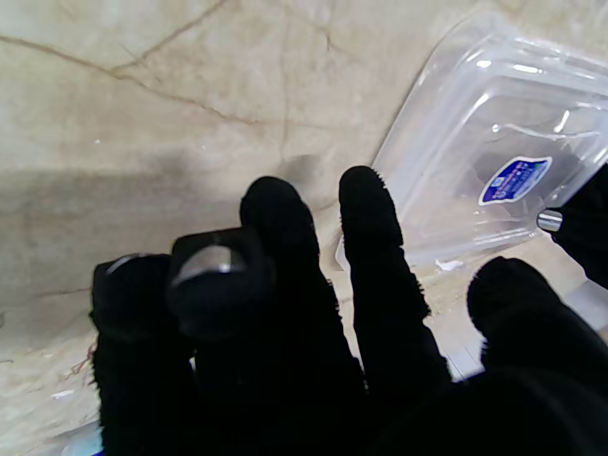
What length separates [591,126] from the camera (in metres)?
0.226

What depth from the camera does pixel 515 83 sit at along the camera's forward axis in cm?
16.1

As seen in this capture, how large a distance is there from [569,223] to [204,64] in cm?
28.8

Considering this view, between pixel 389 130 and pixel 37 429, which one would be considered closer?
pixel 389 130

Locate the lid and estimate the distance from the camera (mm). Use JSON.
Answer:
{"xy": [503, 145], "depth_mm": 198}

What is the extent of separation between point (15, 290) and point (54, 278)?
13 millimetres

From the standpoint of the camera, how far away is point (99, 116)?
10.0 centimetres

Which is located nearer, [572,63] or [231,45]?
[231,45]

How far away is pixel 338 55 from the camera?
116 mm

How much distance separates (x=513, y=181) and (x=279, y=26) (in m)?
0.208

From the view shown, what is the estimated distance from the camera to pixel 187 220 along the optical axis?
139 millimetres

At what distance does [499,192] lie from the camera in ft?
0.790

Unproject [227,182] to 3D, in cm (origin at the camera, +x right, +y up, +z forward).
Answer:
(-2.9, 1.8, 13.4)

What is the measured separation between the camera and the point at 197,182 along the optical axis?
0.421 feet

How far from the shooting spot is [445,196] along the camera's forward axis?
0.211 m

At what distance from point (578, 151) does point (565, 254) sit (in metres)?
0.303

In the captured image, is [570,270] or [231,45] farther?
[570,270]

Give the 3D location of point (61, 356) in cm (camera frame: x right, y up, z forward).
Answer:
(-11.4, -6.0, 16.7)
